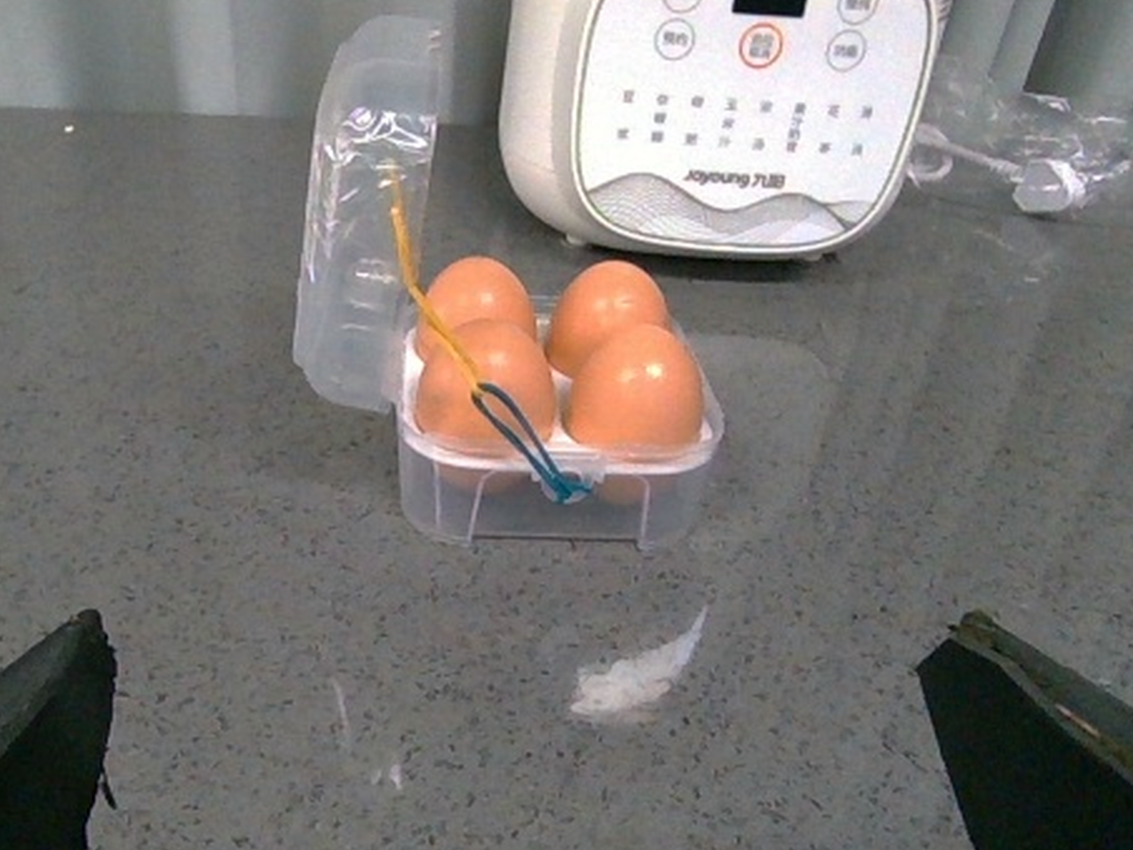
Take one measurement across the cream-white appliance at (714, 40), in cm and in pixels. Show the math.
Physical span ~ 19.1 cm
Edge pixels: (510, 40), (938, 40)
Span in the image = 938 - 510 = 428 px
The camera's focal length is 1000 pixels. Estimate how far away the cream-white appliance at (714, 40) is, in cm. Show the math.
Depth = focal length * physical span / span in the image = 1000 * 19.1 / 428 = 44.6 cm
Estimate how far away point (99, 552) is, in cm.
29.8
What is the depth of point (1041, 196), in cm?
59.9
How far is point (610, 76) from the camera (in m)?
0.437
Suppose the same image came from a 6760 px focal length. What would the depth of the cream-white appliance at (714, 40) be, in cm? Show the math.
Depth = focal length * physical span / span in the image = 6760 * 19.1 / 428 = 301.7 cm
